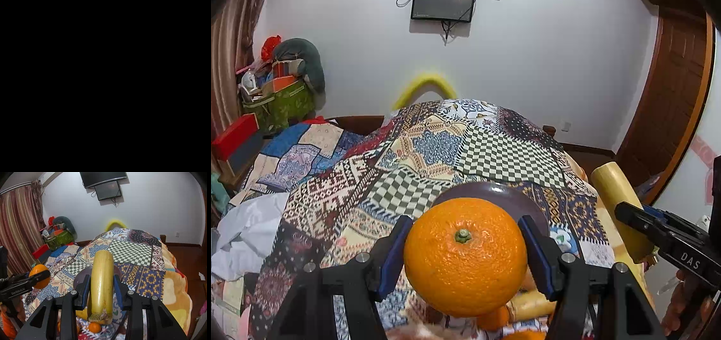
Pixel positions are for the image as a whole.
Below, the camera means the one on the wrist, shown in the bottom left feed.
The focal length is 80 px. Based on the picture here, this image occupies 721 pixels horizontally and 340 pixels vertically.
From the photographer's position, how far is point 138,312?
4.8 centimetres

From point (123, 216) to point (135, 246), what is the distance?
3.264ft

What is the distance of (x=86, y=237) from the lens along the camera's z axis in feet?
5.559

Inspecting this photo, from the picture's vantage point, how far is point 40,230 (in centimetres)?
143.9

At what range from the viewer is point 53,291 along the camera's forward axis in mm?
279

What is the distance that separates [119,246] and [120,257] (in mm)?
99

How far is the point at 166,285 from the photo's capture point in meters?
0.210

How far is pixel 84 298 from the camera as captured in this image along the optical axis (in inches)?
2.82

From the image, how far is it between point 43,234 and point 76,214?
90.6 cm

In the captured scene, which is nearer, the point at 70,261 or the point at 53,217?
the point at 70,261

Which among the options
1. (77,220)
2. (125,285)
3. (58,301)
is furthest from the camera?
(77,220)

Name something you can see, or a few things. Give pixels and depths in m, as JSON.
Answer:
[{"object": "banana", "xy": [102, 282], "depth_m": 0.098}]

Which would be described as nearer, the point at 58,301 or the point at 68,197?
the point at 58,301

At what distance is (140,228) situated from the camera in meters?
1.269

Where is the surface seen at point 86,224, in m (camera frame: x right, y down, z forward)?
(-0.324, -0.623, 1.512)

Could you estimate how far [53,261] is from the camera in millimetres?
866

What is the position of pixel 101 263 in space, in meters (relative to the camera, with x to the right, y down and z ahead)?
(-0.004, 0.011, 0.116)

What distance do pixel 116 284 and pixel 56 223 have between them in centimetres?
186.5
